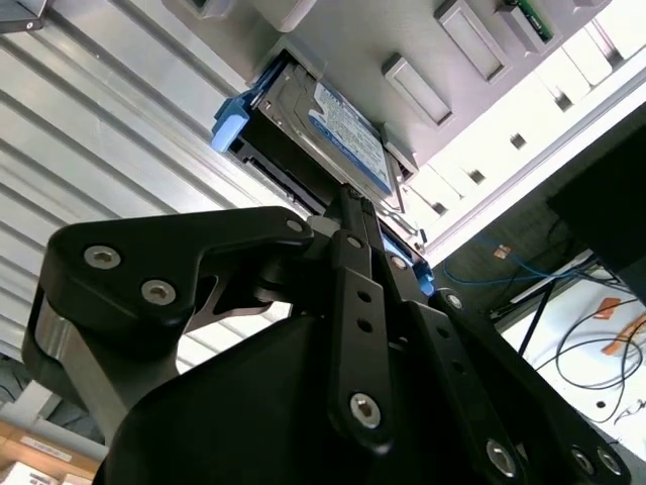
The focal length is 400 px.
Using depth, how far is the surface at (634,220) from the surface at (434,190), in cm? The vector from the surface at (634,220) to the surface at (434,190) has a length of 89.4 centimeters.
how far apart the surface at (494,306) and the surface at (551,449)
Use cm. The distance from the surface at (494,306) to the surface at (551,449) is 146.2 centimeters.
Give a pixel on the disk, and its distance along the optical axis in cm. If something is missing from the image, reply "absent". (338,121), 22.2 centimeters
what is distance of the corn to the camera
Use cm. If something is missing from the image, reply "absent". absent
